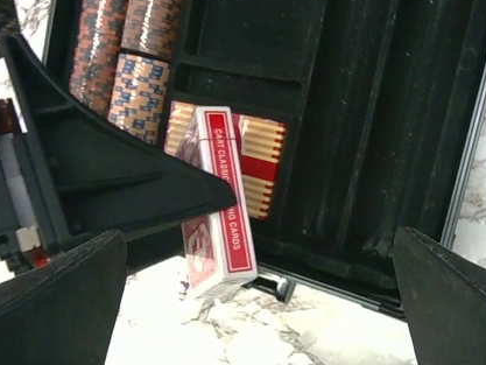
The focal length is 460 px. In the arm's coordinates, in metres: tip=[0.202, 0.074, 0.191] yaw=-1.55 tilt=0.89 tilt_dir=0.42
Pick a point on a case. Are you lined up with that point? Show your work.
Case: at (425, 109)
Where the gripper would land if it went straight down: (376, 196)
Offset right in the picture ≈ 0.028 m
Offset up in the picture ≈ 0.052 m
Picture right, in the arm's axes = (cos(yaw), sin(yaw)) = (cos(-1.55), sin(-1.55)) = (0.021, -1.000)
Picture up, in the arm's axes = (-sin(yaw), cos(yaw)) = (1.000, 0.021)
Move = offset right * picture right + offset up * picture up = 0.028 * (0.021, -1.000) + 0.052 * (1.000, 0.021) = (0.053, -0.027) m
New position = tip + move = (0.202, 0.074) + (0.053, -0.027) = (0.255, 0.047) m
Distance to move = sqrt(0.053^2 + (-0.027)^2) = 0.059 m
Lined up (within 0.02 m)? 0.059 >= 0.02, so no
